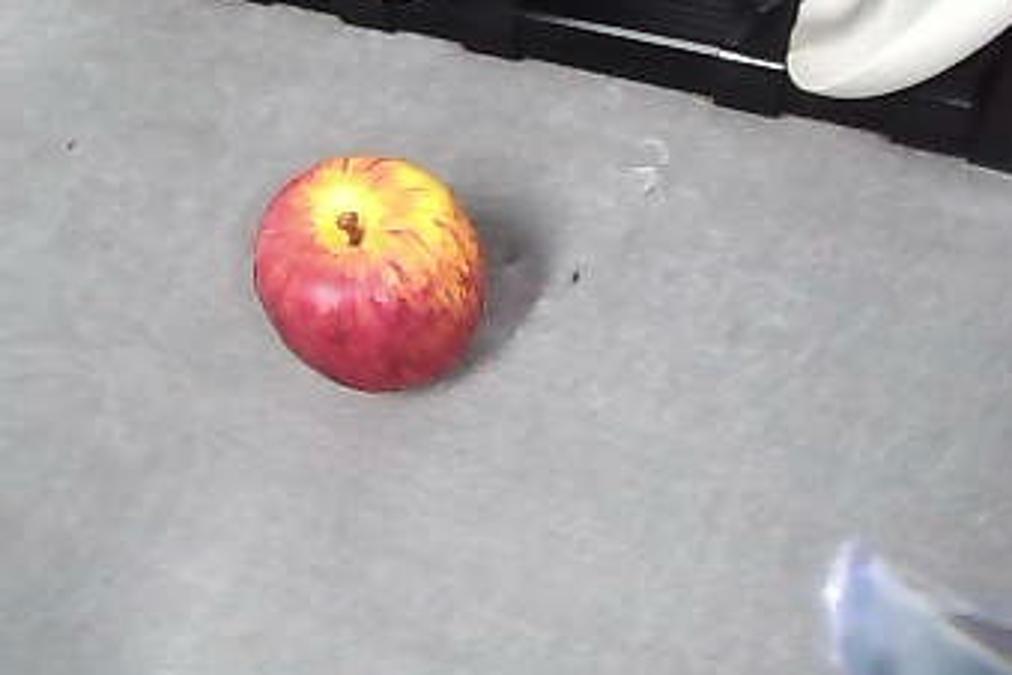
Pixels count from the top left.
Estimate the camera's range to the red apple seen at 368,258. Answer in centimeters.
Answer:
It's roughly 40.6 cm from the lens.
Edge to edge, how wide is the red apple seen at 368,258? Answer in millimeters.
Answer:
Close to 72 mm.
